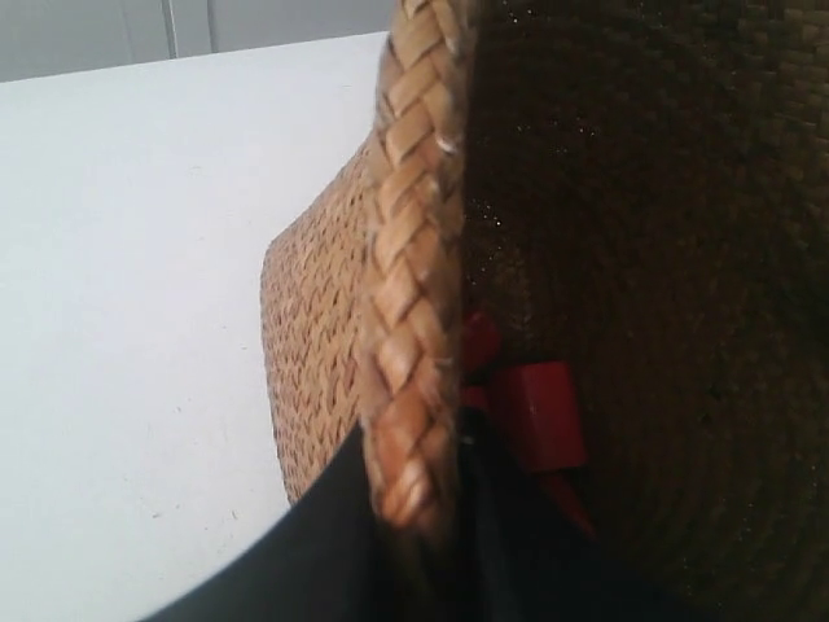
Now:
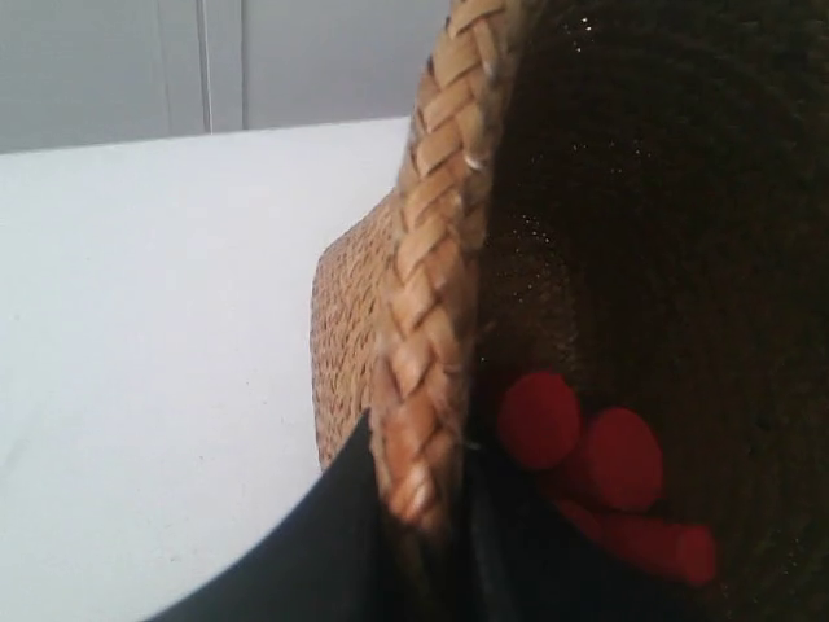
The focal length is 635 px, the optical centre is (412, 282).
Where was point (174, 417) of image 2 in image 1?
[143, 380]
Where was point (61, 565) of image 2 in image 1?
[31, 544]
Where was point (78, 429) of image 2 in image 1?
[39, 398]
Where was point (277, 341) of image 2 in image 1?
[250, 292]
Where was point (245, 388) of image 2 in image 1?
[218, 344]
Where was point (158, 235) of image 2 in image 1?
[114, 182]
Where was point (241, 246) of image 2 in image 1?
[206, 191]
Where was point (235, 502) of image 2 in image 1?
[213, 466]
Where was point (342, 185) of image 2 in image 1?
[312, 118]
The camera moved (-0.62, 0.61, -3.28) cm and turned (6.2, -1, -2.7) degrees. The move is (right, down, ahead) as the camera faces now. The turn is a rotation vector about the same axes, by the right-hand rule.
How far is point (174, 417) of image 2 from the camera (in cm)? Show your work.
In image 1: (143, 380)
Lens distortion: small
Corrected for the turn = (143, 380) rotated by (-6.2, 1, 2.7) degrees = (144, 438)
Parallax in x = 144 - 174 = -30 px
Pixels from centre = 144 - 412 = -268 px
Depth = (focal length * move right - pixels from centre * move ahead) / parallax = (635 * (-0.62) - (-268) * (-3.28)) / (-30) = (-393.7 - 879.04) / (-30) = -1272.74 / (-30) = 42.4 cm
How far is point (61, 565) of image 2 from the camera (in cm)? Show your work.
In image 1: (31, 544)
Lens distortion: small
Corrected for the turn = (31, 544) rotated by (-6.2, 1, 2.7) degrees = (13, 606)
Parallax in x = 13 - 61 = -48 px
Pixels from centre = 13 - 412 = -399 px
Depth = (focal length * move right - pixels from centre * move ahead) / parallax = (635 * (-0.62) - (-399) * (-3.28)) / (-48) = (-393.7 - 1308.72) / (-48) = -1702.42 / (-48) = 35.5 cm
